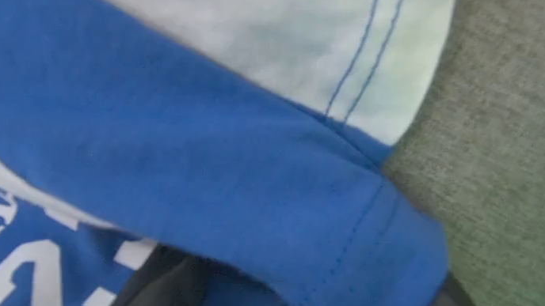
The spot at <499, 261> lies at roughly 8.8 centimetres from the camera.
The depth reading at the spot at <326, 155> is 8.3 centimetres.
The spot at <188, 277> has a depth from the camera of 8.5 centimetres.
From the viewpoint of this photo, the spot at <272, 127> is 8.5 centimetres away.
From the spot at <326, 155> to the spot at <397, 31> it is 3.1 centimetres.
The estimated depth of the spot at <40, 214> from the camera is 9.7 centimetres.
